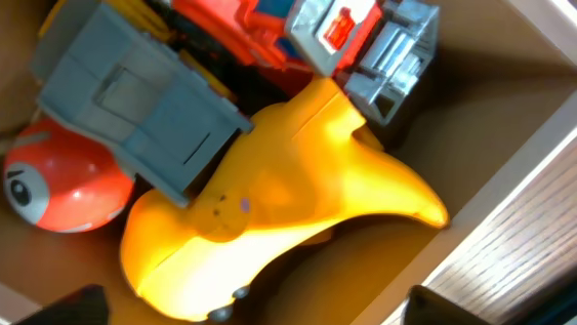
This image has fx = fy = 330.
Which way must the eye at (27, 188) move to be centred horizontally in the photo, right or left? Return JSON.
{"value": "right"}

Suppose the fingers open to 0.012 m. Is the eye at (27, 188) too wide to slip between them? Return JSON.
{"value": true}

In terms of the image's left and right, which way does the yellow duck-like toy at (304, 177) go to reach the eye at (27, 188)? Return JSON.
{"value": "left"}

